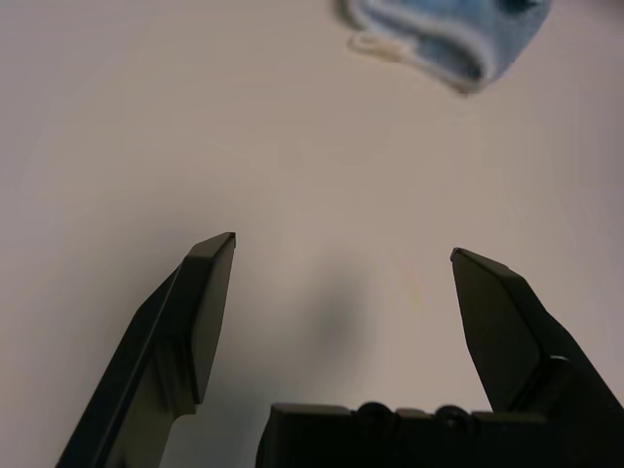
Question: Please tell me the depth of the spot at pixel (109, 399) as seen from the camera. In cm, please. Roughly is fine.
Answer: Depth: 6cm.

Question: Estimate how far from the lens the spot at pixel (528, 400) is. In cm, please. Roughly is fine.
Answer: About 8cm from the camera.

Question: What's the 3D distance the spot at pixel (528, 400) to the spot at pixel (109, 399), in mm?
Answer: Around 84mm, point to point.

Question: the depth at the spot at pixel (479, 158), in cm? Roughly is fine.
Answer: Depth: 29cm.

